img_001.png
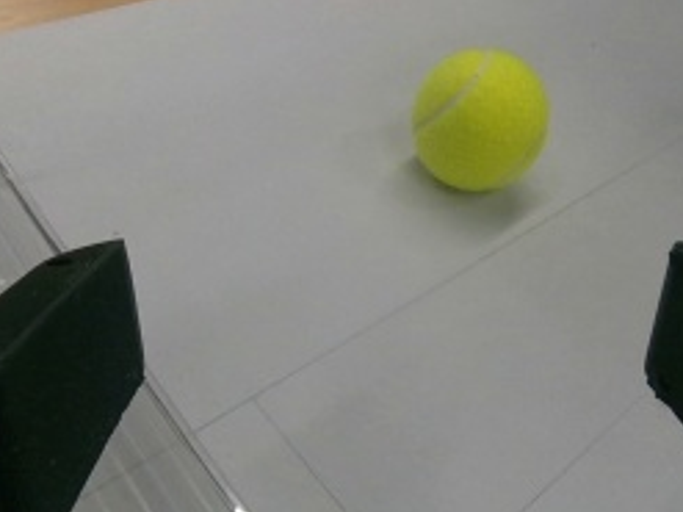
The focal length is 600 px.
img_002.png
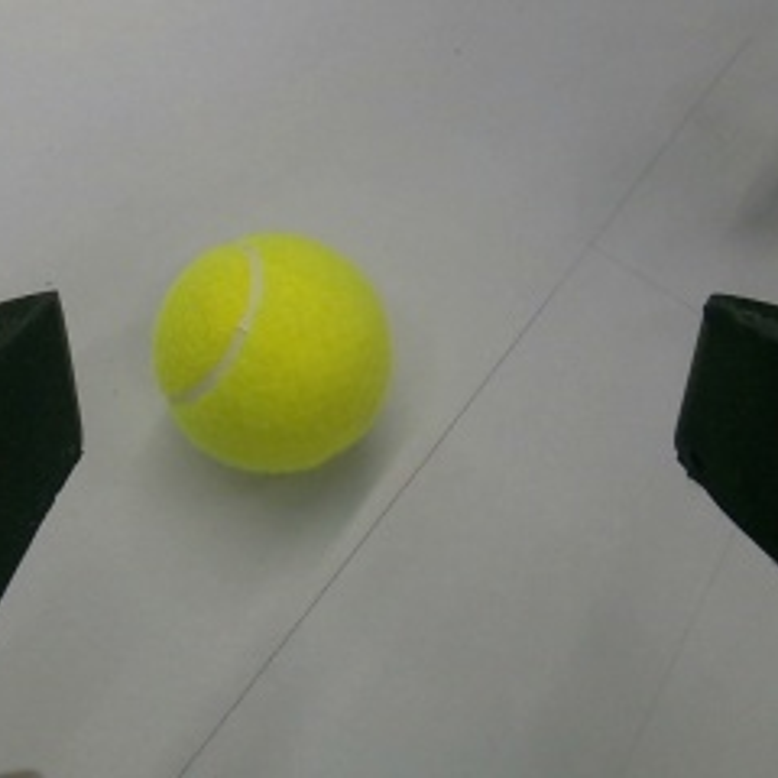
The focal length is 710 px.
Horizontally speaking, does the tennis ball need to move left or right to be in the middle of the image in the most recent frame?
right

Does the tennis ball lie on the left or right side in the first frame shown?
right

